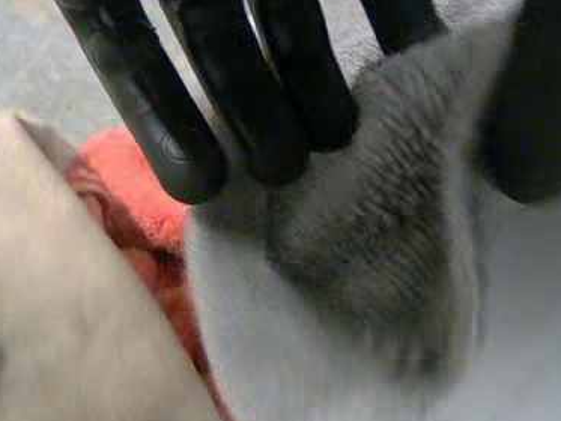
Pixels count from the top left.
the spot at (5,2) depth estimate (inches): 21.6
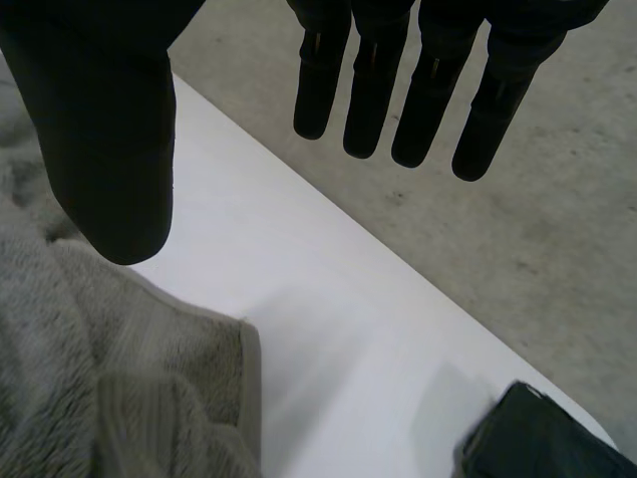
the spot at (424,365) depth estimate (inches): 15.9
